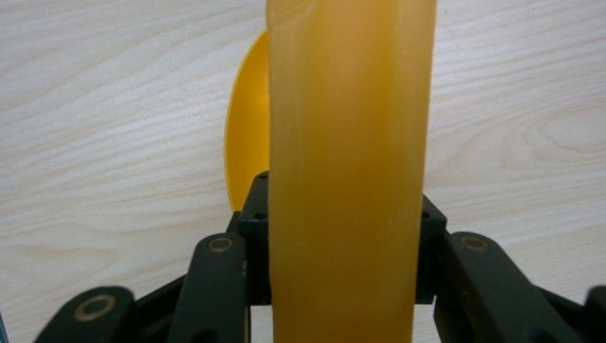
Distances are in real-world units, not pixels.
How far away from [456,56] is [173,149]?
194 mm

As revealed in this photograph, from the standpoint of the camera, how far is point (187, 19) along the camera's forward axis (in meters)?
0.197

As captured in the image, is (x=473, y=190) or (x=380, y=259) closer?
(x=380, y=259)

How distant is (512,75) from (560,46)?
37 mm

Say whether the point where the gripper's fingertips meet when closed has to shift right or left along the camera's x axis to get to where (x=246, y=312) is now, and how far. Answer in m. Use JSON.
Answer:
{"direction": "left", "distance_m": 0.020}

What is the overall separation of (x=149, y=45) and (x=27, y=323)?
20.1 centimetres

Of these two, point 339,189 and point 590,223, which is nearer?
point 339,189

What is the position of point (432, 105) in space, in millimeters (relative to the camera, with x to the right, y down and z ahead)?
(85, -44, 203)

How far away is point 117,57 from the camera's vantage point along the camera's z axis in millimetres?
198

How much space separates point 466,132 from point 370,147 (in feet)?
0.567

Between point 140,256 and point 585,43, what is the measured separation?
0.324 meters

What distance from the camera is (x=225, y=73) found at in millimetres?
199

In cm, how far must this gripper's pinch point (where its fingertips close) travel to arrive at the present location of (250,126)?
6.0

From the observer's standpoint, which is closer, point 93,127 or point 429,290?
point 429,290

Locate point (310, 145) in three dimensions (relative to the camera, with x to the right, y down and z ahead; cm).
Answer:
(0.2, -0.5, 6.2)

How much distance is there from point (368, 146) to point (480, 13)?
7.83 inches

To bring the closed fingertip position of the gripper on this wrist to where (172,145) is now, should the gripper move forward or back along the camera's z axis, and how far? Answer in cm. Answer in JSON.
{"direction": "forward", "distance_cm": 8.8}

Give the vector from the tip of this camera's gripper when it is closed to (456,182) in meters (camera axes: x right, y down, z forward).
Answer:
(0.092, -0.001, 0.092)

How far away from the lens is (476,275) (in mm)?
61

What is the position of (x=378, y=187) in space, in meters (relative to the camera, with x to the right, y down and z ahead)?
(0.015, 0.003, 0.063)

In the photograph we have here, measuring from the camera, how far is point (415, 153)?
0.209ft

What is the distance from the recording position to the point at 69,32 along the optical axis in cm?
19.7

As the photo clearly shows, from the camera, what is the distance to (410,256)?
6.9cm

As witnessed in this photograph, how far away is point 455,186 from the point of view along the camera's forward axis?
0.675 feet

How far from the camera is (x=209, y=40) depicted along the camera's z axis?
0.650ft
